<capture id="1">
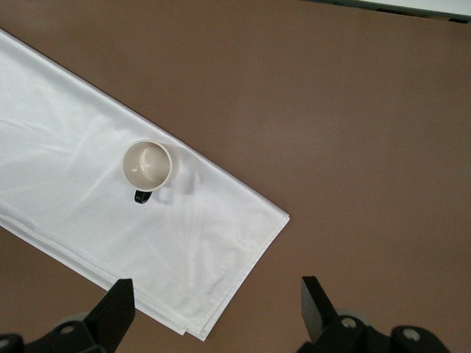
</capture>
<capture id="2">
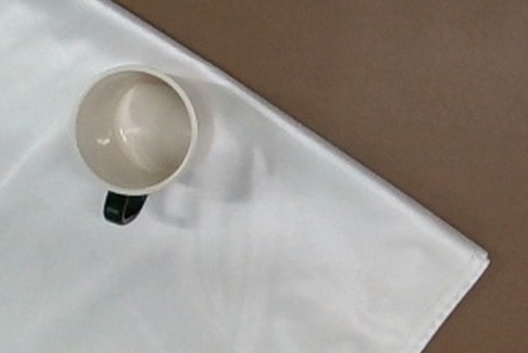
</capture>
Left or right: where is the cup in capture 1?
left
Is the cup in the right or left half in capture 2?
left
